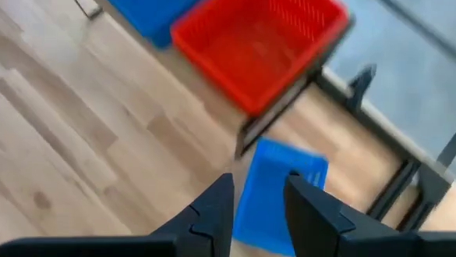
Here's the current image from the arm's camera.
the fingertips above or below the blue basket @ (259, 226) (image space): above
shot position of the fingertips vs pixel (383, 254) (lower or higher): higher
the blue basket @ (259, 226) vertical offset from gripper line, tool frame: 8.8 in down
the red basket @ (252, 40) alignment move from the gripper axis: 0.4 in right, then 2.4 in up
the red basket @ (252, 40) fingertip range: 9.9 in
